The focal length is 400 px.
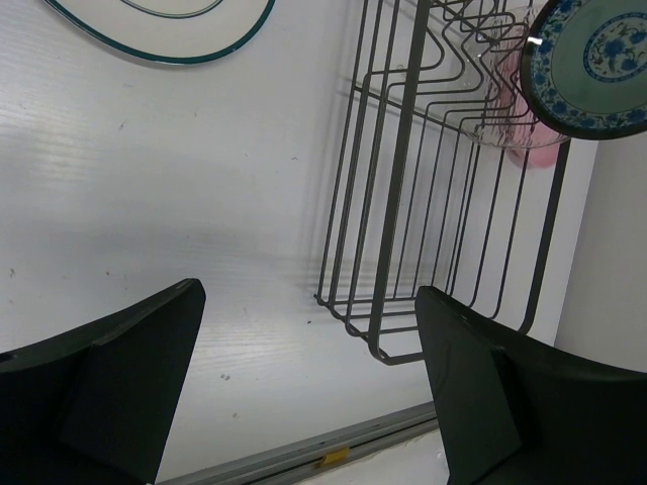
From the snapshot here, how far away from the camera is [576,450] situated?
5.9 centimetres

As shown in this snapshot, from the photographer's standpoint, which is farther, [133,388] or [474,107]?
[474,107]

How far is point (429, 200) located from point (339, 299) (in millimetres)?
162

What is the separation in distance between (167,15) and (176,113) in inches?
2.43

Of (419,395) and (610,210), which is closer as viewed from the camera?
(419,395)

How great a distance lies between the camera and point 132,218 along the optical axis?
269mm

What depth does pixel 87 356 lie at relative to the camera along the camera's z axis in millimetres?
79

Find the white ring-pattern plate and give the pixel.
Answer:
(152,25)

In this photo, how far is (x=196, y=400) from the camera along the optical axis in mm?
323

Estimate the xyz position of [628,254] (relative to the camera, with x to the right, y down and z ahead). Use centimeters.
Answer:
(58.9, 1.5, 75.9)

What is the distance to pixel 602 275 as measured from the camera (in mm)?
789

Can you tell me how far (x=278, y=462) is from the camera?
38.7cm

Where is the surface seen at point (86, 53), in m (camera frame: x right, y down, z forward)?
(-0.143, -0.116, 0.236)

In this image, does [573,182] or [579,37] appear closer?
[579,37]

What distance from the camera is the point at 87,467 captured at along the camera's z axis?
8.1cm

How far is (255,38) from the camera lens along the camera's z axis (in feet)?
0.980

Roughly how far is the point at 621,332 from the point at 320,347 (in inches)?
27.03

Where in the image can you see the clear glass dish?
(495,96)

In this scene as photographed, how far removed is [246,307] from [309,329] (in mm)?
77
